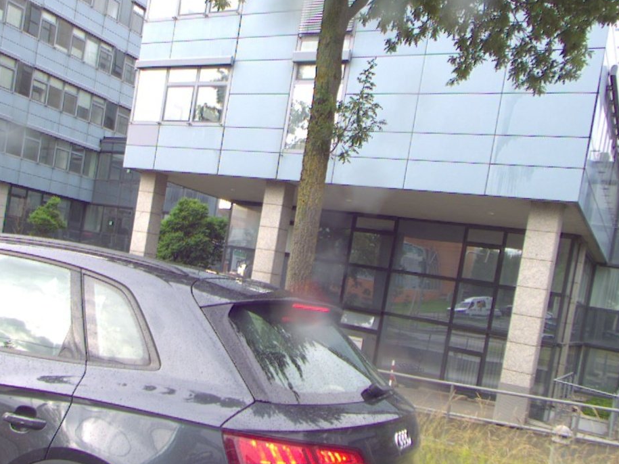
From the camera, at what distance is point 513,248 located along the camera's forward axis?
27.0 metres

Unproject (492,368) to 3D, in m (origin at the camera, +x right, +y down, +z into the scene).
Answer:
(5.97, 4.41, 23.05)

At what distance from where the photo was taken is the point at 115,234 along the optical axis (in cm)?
4206

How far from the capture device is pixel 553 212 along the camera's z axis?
1731 centimetres

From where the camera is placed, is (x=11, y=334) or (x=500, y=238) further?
(x=500, y=238)

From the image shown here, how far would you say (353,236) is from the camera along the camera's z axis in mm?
25655

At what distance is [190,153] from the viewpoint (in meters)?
21.4

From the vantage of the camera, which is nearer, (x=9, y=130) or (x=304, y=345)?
(x=304, y=345)

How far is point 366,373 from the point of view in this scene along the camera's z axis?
9.72ft

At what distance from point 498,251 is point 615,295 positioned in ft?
21.3

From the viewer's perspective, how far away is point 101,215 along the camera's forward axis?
44.7 m

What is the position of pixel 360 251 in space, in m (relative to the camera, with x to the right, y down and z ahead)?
(1.92, 0.74, 26.66)

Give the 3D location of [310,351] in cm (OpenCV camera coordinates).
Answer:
(0, 57, 331)

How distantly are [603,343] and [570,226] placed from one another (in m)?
11.2

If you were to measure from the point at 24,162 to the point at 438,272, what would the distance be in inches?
1012

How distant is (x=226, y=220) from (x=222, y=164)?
11.3 meters

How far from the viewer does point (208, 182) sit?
23.0 meters

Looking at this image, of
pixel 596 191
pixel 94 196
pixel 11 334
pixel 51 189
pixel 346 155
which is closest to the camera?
pixel 11 334

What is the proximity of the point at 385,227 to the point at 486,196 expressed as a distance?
29.0 ft

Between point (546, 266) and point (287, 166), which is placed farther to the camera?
point (287, 166)

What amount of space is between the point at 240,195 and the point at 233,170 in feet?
16.2

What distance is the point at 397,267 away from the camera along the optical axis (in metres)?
24.8

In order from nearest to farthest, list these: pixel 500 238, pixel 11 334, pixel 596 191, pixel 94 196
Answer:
pixel 11 334, pixel 596 191, pixel 500 238, pixel 94 196
